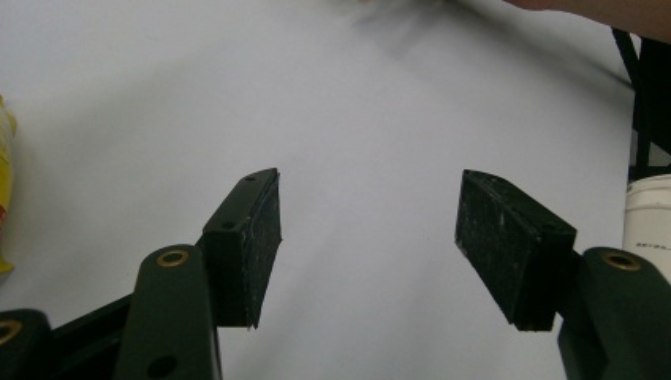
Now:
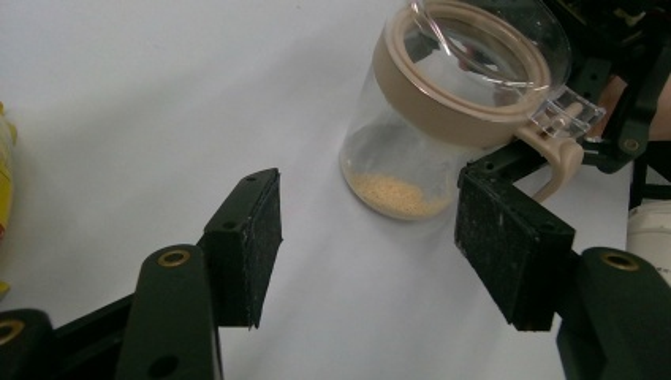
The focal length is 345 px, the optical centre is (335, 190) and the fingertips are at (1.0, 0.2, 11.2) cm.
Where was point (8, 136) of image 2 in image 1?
[7, 126]
